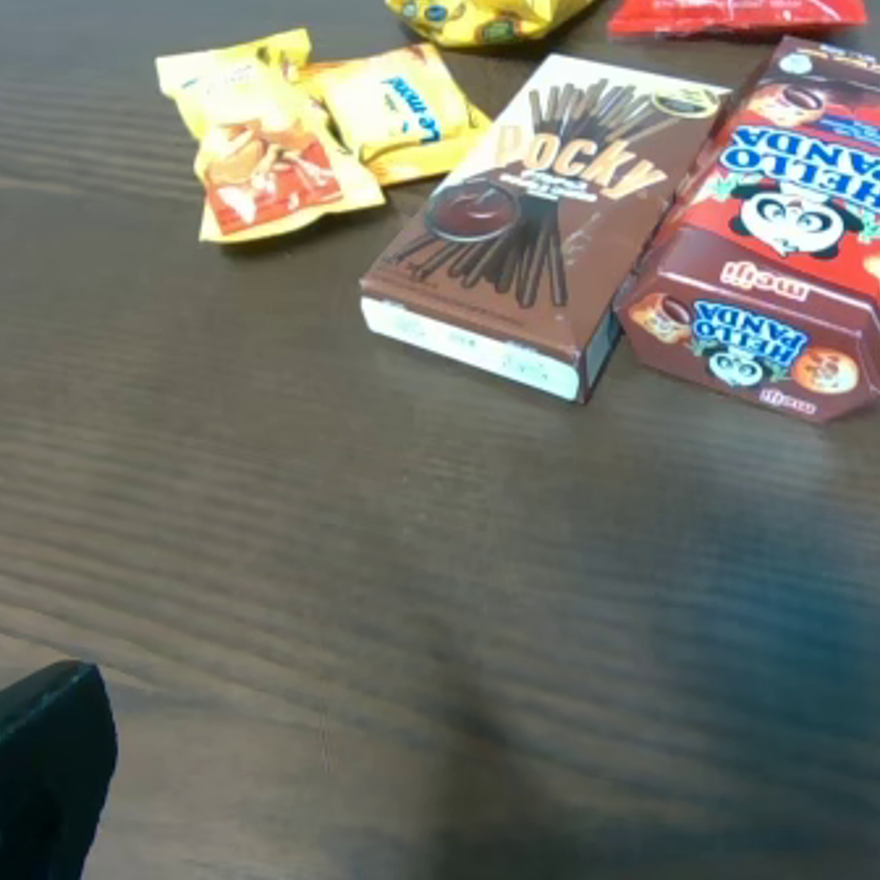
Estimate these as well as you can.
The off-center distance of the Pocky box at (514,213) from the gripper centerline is 0.3 in right.
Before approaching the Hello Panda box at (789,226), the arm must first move 3.4 in right and 0.4 in up.
